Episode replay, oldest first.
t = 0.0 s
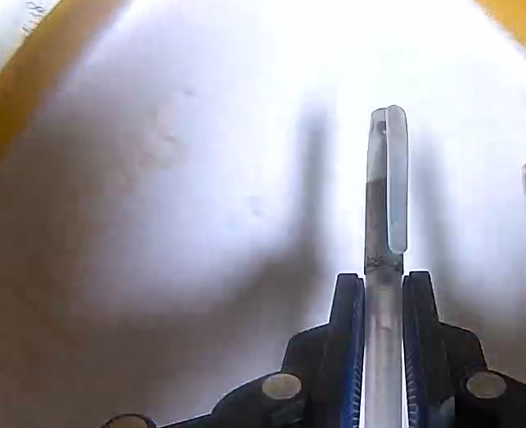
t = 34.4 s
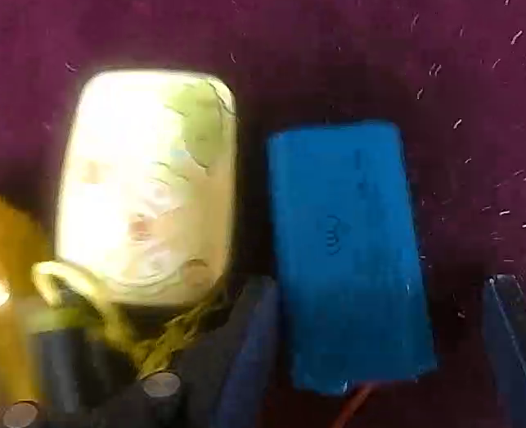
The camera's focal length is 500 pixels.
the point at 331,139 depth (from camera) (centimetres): 12.5
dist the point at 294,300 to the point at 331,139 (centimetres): 4.1
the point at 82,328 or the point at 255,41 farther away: point at 255,41
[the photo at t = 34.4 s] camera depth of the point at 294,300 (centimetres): 11.7
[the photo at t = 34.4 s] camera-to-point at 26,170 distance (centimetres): 15.7
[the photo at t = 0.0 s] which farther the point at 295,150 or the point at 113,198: point at 295,150
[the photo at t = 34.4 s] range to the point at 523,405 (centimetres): 7.7
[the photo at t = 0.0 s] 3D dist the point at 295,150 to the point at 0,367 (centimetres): 11.5
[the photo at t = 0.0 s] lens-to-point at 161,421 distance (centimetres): 12.8
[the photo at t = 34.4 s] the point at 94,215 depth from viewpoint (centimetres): 12.4
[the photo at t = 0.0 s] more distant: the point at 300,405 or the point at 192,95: point at 192,95
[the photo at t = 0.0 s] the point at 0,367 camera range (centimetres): 11.3
